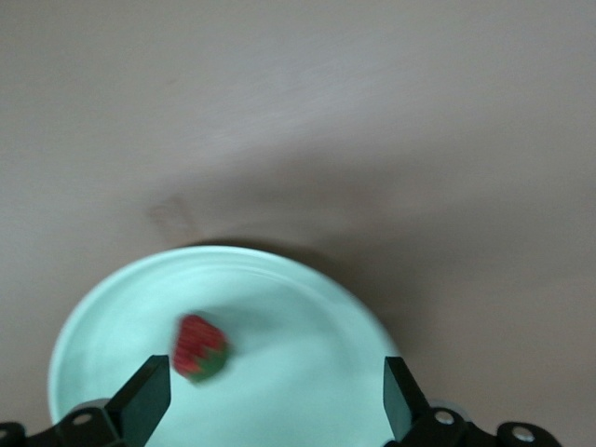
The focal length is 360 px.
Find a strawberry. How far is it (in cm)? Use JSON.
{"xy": [200, 346], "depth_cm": 19.2}
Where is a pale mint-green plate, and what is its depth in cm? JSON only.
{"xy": [307, 316], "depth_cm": 20.9}
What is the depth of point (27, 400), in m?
0.233
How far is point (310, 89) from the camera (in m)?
0.189
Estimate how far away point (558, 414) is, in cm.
22.7
